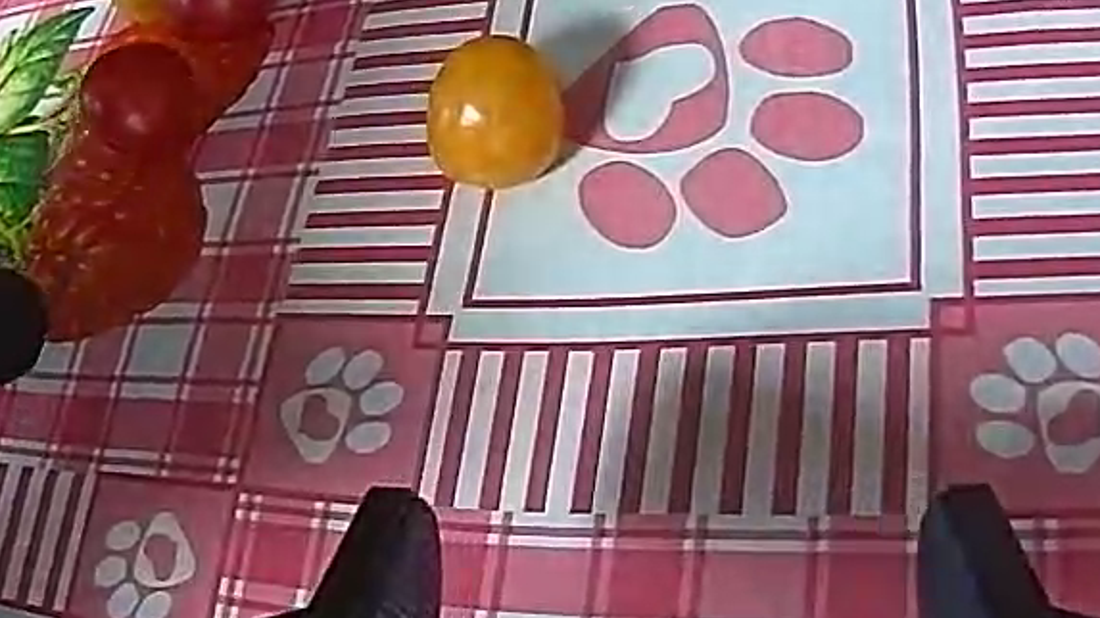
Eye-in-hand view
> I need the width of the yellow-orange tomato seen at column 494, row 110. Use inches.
about 0.8 in
